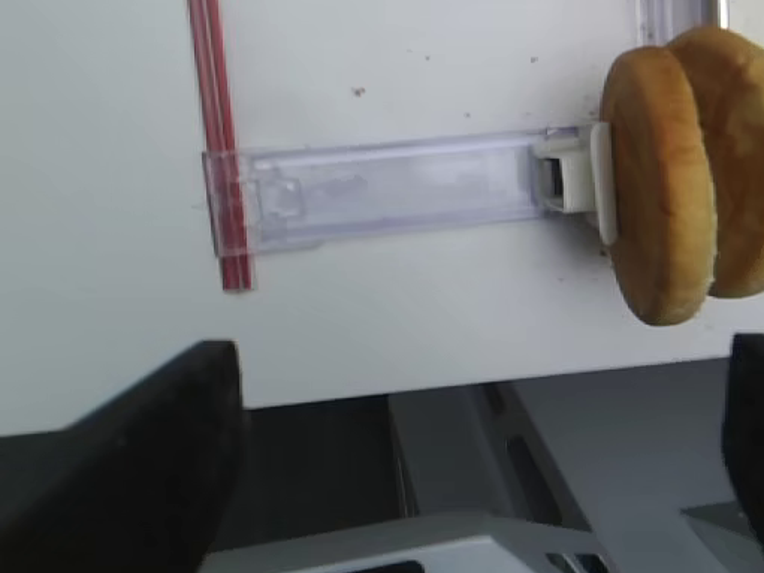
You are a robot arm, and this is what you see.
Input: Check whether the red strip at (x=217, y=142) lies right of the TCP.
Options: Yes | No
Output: No
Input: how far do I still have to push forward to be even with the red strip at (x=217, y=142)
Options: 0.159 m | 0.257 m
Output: 0.159 m
